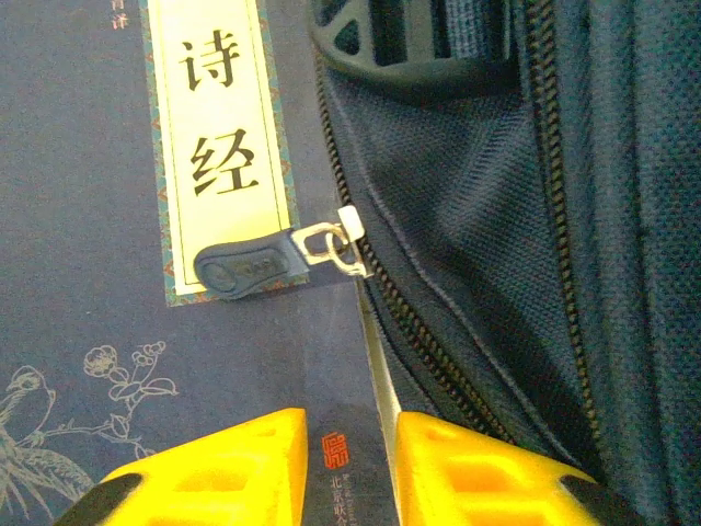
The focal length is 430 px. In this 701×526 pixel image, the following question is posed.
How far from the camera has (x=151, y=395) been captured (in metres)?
0.117

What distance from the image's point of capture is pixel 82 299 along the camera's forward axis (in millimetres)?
126

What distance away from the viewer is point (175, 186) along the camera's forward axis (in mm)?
114

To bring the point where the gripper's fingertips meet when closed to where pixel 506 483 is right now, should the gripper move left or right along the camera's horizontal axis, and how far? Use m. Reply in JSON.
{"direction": "right", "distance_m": 0.024}

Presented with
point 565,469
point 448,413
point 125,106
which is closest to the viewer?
point 565,469

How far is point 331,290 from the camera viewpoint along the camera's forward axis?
10.0 centimetres

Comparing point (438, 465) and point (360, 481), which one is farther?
point (360, 481)

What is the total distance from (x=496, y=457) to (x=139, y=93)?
12.8 centimetres

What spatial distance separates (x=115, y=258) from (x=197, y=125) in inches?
1.81

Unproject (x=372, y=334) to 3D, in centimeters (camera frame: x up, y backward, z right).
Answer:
(-1.5, -9.8, 0.5)

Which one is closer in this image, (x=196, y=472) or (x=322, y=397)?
(x=196, y=472)

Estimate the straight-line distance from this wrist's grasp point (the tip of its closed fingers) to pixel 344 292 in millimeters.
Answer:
31

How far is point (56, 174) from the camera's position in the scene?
132 millimetres

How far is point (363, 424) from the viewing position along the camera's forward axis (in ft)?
0.320

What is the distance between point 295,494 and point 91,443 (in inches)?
2.86

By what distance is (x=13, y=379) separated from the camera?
0.119 meters

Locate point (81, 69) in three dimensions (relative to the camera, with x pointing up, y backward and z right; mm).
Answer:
(60, -131, -82)

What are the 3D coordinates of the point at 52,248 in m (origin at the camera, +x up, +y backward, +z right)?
(0.006, -0.129, -0.090)

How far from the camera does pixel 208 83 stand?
0.114 meters

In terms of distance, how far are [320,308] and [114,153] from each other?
0.080 m

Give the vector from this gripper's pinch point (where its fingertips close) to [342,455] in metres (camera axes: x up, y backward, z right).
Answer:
(-0.006, -0.004, -0.002)

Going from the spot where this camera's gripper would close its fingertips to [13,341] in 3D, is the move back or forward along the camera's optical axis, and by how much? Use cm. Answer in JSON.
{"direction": "forward", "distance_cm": 2.8}

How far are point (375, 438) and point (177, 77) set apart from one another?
107 millimetres

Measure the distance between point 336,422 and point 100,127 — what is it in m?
0.110

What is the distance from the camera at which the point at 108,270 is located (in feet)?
0.410

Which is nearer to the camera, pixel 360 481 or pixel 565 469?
pixel 565 469

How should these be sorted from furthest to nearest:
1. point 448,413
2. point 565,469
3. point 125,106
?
1. point 125,106
2. point 448,413
3. point 565,469
